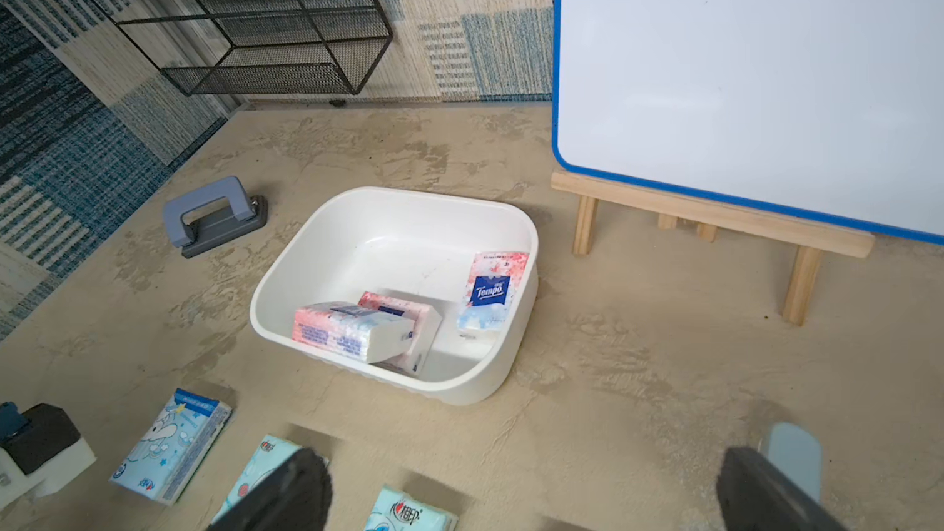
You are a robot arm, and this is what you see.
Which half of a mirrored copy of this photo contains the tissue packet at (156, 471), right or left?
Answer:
Right.
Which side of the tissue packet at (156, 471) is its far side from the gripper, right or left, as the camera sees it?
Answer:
Left.
